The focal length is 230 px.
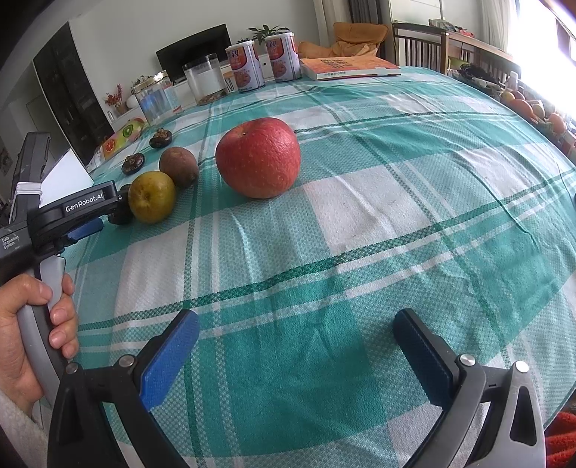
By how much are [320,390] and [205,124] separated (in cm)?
39.7

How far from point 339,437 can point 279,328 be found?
0.07 meters

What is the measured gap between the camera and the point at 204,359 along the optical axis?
0.11 metres

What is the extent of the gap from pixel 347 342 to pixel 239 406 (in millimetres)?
65

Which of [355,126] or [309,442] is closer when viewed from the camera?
[309,442]

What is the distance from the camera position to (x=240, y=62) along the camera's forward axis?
381mm

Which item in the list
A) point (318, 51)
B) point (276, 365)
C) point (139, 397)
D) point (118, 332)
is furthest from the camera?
point (318, 51)

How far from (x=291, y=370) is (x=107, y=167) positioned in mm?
536

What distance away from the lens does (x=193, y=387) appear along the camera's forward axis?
9.9cm

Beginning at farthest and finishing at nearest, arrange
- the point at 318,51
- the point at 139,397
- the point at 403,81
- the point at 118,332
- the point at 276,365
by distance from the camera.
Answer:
1. the point at 318,51
2. the point at 403,81
3. the point at 118,332
4. the point at 276,365
5. the point at 139,397

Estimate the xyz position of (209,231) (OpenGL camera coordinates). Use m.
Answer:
(-0.061, 0.002, -0.172)

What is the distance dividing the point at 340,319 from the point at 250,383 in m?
0.06

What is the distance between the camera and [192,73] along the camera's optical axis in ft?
1.30

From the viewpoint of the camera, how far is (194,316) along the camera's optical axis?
109 mm

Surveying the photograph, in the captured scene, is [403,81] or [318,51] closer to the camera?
[403,81]

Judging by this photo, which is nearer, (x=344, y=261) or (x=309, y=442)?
(x=309, y=442)

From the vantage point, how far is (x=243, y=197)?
0.19m

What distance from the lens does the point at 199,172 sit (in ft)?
0.76

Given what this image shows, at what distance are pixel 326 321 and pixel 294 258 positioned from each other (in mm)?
44

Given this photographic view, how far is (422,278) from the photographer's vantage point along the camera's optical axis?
115mm

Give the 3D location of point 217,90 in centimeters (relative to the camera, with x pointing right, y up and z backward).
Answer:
(-16.3, 32.9, -43.4)

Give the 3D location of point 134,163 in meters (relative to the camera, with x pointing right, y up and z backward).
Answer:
(-0.241, 0.113, -0.290)

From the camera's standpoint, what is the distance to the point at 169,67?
75.16 inches
